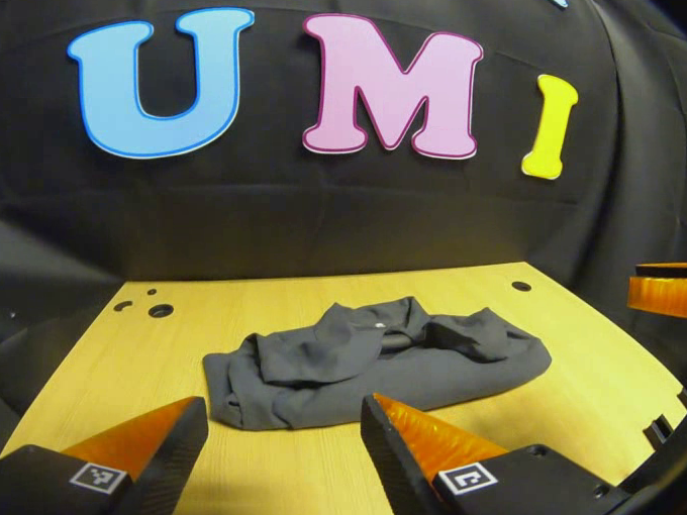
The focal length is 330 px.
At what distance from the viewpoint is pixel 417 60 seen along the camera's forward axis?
47.3 centimetres

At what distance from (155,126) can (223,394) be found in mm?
489

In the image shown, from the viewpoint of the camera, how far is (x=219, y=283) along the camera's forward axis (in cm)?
66.3

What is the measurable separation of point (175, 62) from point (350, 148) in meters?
0.36

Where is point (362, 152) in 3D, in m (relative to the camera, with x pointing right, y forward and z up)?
(0.039, 0.563, 0.215)

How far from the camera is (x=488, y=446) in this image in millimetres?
91

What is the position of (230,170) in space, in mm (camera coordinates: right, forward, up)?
(-195, 530, 178)

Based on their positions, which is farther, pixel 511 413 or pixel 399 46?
pixel 399 46

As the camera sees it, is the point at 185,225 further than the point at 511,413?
Yes

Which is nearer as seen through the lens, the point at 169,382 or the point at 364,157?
the point at 169,382

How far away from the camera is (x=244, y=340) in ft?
1.52

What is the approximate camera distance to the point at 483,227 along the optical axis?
2.401 feet

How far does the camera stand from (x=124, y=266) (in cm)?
59.1

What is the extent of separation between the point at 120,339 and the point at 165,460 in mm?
485

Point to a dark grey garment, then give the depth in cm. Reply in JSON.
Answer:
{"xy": [372, 363], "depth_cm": 39.8}

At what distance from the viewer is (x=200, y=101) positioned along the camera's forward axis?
44.2 cm

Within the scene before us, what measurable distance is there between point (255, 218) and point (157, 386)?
15.22 inches

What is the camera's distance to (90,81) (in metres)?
0.35
